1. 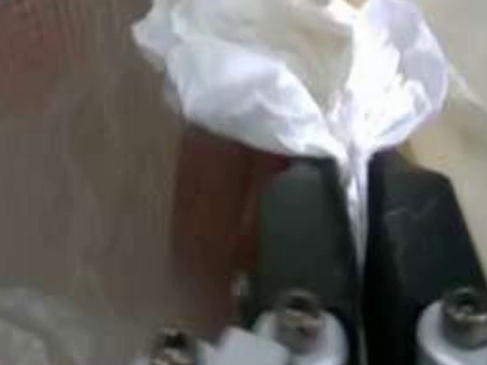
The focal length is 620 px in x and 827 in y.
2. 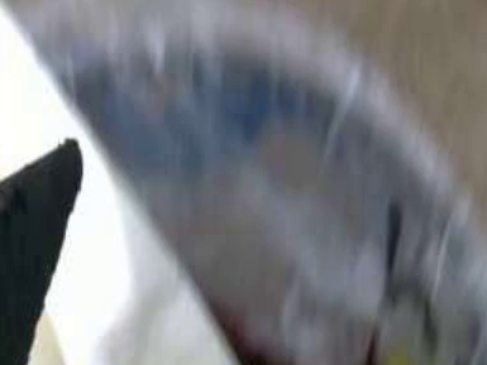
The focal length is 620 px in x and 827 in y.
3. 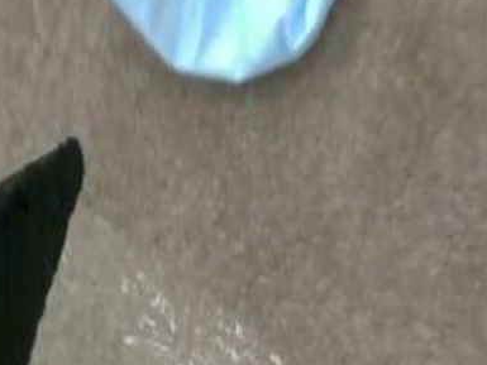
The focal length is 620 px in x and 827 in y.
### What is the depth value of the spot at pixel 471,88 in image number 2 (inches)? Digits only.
32.6

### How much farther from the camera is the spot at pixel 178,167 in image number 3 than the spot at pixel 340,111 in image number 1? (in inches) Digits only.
5.6

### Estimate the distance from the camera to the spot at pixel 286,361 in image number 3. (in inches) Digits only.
10.5

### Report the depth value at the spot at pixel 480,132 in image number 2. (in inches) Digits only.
31.0

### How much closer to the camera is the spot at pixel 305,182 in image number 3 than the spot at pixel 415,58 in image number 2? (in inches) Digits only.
23.1

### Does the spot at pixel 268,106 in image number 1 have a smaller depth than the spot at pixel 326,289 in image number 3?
Yes

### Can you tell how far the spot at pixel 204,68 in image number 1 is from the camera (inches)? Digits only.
5.2

